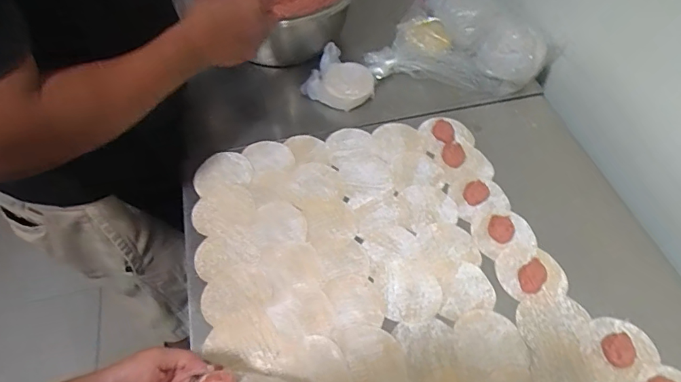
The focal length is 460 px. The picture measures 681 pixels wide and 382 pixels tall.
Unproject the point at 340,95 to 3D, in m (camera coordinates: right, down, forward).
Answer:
(0.001, -0.156, 0.752)

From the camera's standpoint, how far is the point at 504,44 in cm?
75.5

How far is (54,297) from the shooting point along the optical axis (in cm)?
166.2

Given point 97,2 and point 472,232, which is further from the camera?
point 97,2

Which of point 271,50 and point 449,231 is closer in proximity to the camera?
point 449,231

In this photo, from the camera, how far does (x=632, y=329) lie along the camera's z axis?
0.538 metres

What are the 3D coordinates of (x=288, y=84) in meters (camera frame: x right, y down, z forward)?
(-0.089, -0.182, 0.785)

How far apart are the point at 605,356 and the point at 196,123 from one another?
2.110ft

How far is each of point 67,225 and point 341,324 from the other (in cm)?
45.6

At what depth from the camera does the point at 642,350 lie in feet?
1.721

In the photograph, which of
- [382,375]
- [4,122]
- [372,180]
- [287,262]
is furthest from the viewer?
[372,180]

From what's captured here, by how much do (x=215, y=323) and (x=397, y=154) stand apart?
357 millimetres

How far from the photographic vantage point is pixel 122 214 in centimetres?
70.4

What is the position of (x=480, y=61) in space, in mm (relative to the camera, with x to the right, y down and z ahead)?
(236, -219, 777)

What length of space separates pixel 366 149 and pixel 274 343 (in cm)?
32.2

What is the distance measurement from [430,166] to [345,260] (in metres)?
0.203

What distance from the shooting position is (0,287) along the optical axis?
1.605 metres

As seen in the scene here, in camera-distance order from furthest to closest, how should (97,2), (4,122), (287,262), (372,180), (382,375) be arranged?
1. (97,2)
2. (372,180)
3. (287,262)
4. (382,375)
5. (4,122)

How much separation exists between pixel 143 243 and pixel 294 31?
16.79 inches

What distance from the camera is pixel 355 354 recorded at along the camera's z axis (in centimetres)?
52.7

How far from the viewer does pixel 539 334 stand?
53.7 cm

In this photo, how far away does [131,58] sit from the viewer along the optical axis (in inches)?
19.73

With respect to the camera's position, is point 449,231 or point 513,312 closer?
point 513,312
